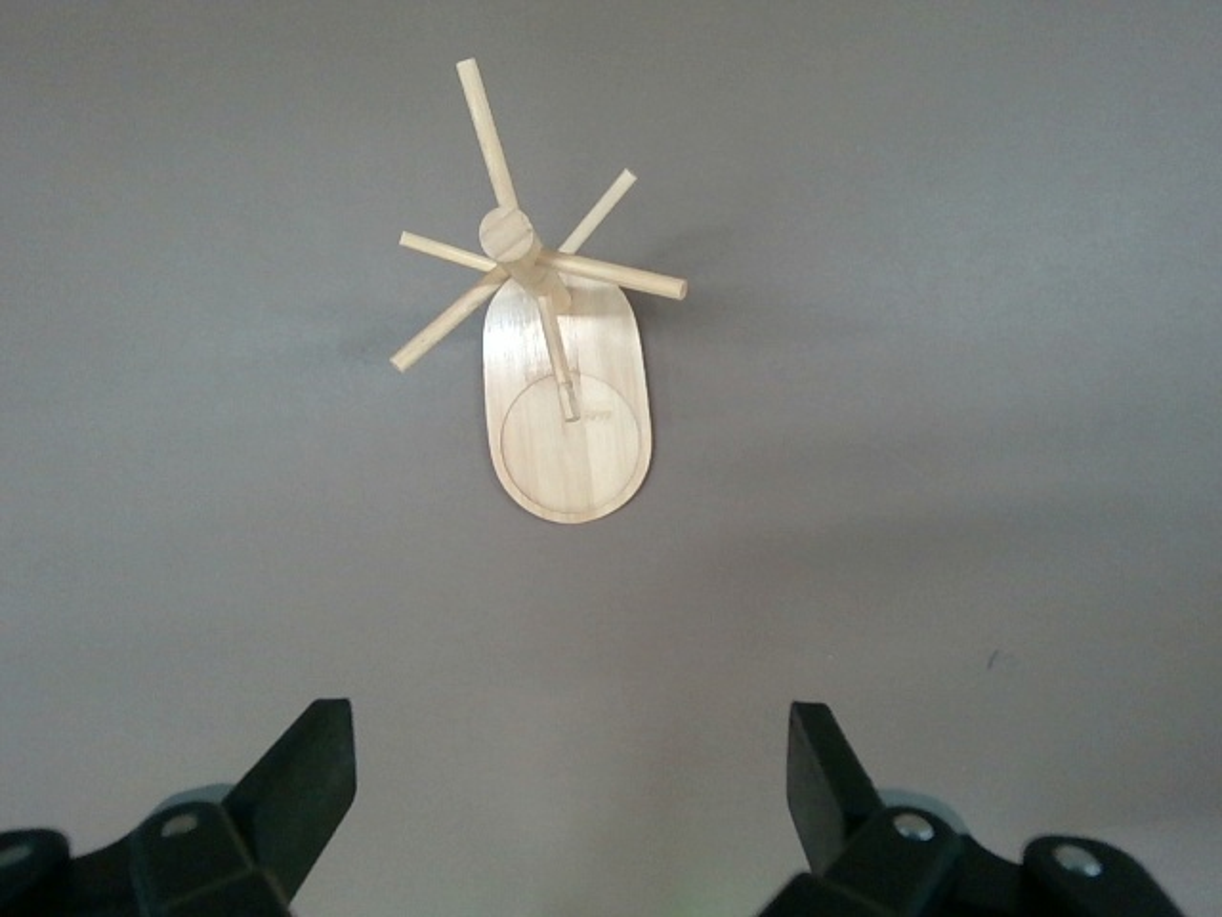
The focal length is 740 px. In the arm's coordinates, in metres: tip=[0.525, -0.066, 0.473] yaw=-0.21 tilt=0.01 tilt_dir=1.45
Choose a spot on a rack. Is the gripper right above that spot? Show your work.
Rack: pixel (556, 335)
Spot straight below the gripper: (606, 498)
Gap right in the image: about -0.026 m
Gap up in the image: about 0.122 m
Image right, in the arm's axes = (cos(yaw), sin(yaw)) = (cos(-0.21), sin(-0.21)) = (0.978, -0.208)
Image up, in the arm's axes = (-sin(yaw), cos(yaw)) = (0.208, 0.978)
Move = gap right * image right + gap up * image up = -0.026 * (0.978, -0.208) + 0.122 * (0.208, 0.978) = (0.000, 0.125) m
New position = tip + move = (0.525, -0.066) + (0.000, 0.125) = (0.525, 0.059) m
Length of the move = sqrt(0.000^2 + 0.125^2) = 0.125 m
Lined up (within 0.02 m)? 0.125 >= 0.02, so no
